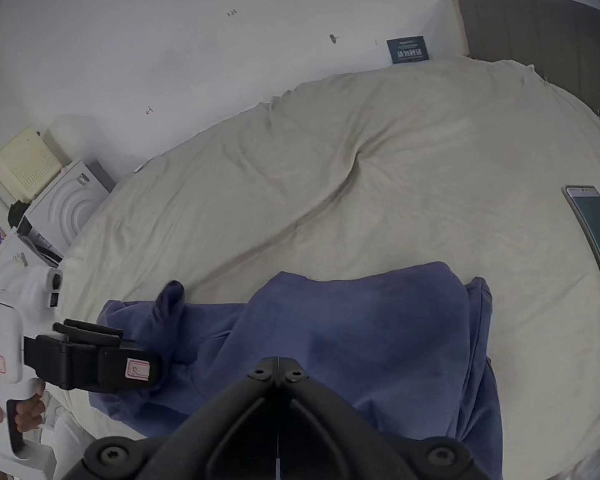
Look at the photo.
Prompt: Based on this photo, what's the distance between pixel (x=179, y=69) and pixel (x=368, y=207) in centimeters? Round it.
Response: 117 centimetres.

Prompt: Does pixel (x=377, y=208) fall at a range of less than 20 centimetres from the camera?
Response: No.

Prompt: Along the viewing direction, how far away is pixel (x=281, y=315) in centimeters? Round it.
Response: 18 centimetres.

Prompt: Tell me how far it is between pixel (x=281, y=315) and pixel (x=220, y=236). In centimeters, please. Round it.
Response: 20 centimetres.

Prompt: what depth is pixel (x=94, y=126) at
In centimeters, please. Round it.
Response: 100 centimetres.

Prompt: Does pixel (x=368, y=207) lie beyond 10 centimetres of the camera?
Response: Yes.

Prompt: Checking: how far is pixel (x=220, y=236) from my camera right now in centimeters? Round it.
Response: 33 centimetres.

